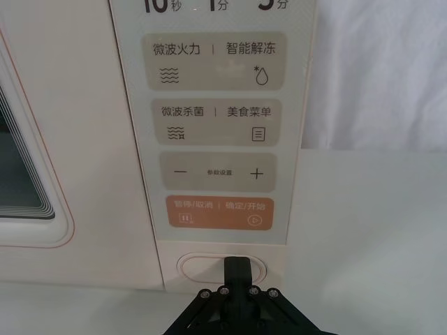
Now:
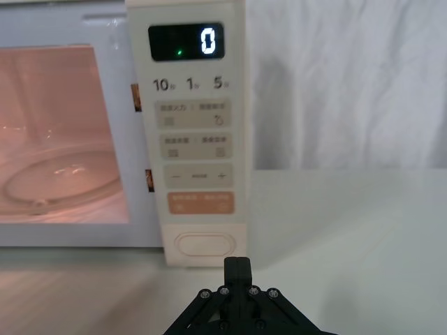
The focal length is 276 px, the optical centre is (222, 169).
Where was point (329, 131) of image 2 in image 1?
[371, 103]
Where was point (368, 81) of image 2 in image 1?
[433, 37]
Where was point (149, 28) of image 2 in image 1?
out of view
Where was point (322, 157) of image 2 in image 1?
[358, 134]
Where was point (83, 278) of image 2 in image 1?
[50, 300]
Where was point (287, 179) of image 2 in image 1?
[321, 163]
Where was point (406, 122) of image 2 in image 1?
out of view
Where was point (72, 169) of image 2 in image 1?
hidden
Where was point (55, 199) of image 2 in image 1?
hidden
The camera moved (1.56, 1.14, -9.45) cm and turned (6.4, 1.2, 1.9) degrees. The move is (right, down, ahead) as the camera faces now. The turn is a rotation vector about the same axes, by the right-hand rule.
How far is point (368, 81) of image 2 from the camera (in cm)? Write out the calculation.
In image 1: (433, 37)
Lens distortion: small
Corrected for the turn = (433, 37) rotated by (-6.4, -1.2, -1.9) degrees = (411, 68)
Disparity in x = 411 - 368 = 43 px
Pixels from centre = 411 - 222 = 189 px
Depth = (focal length × move right - pixels from centre × move ahead) / disparity = (276 × 1.56 - 189 × (-9.45)) / 43 = (430.56 - (-1786.05)) / 43 = 2216.61 / 43 = 51.5 cm
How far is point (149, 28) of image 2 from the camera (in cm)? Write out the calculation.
In image 1: out of view, so can't triangulate
Depth ≈ 18.7 cm
